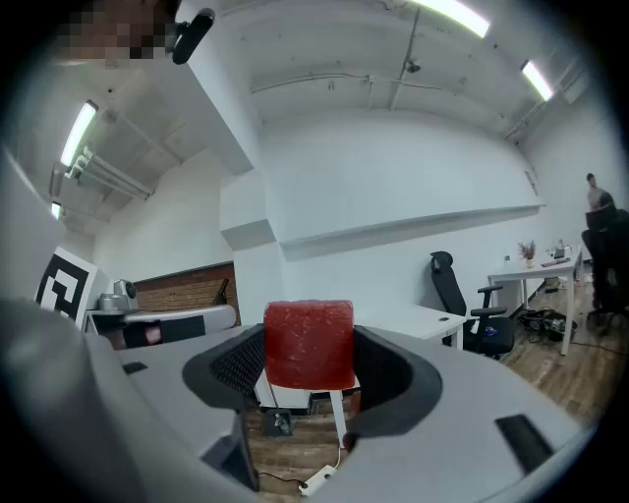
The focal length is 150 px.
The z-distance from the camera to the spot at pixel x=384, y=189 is 116 cm.
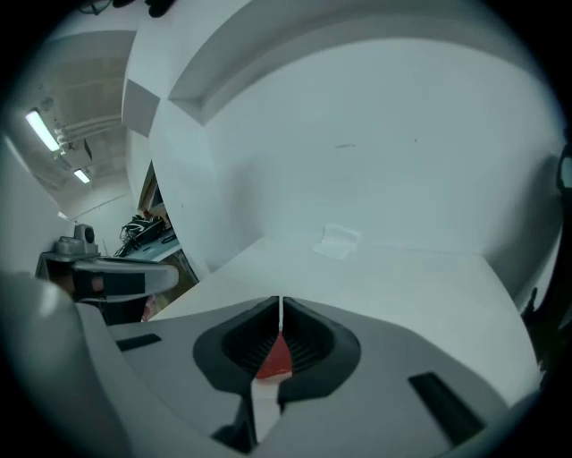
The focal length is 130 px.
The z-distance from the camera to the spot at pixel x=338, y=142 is 29 cm.
